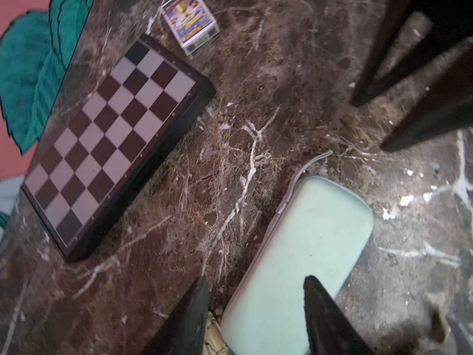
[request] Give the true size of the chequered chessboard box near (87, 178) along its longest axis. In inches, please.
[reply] roughly 11.0 inches
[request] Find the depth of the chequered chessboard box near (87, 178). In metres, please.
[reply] roughly 0.268 metres
